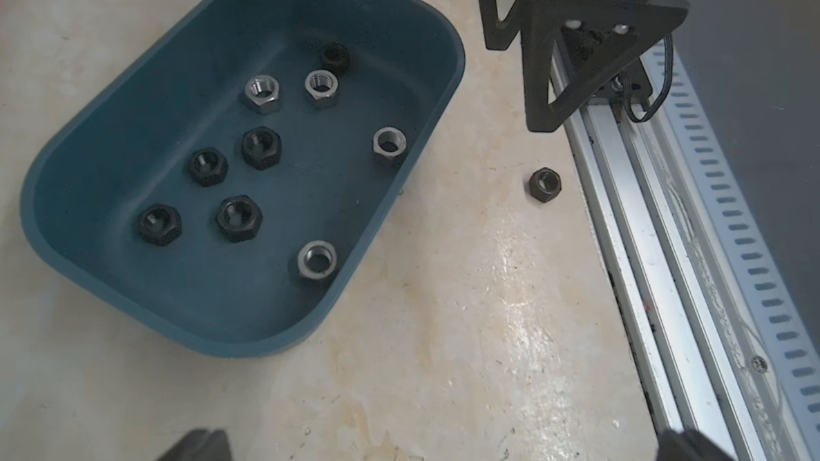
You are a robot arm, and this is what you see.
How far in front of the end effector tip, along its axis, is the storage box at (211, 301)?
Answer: Approx. 147 millimetres
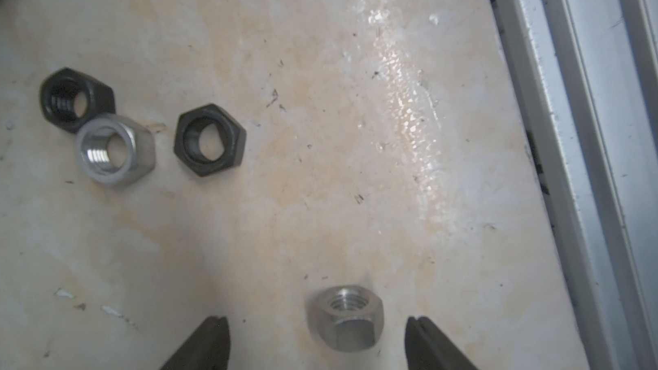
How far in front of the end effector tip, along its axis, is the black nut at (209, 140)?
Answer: Approx. 44 millimetres
